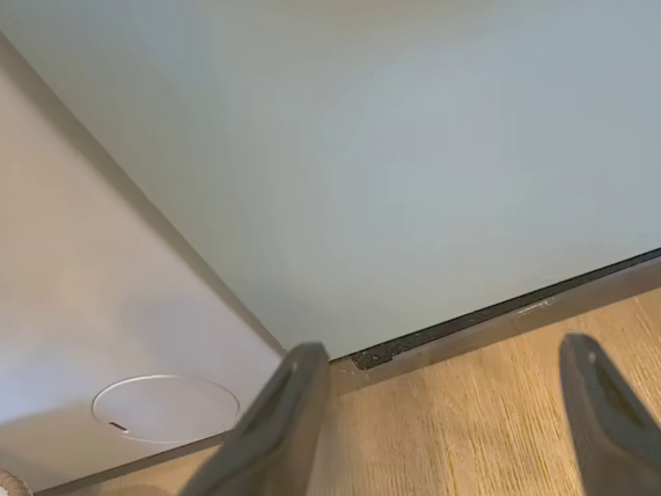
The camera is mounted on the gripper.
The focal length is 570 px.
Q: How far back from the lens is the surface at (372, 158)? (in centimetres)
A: 32.0
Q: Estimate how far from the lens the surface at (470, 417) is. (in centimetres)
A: 46.0
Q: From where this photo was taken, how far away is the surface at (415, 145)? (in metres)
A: 0.316
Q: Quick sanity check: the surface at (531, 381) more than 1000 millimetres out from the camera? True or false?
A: false
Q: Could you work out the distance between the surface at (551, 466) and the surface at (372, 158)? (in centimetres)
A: 27.7
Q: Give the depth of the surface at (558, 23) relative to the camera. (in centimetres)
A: 26.8
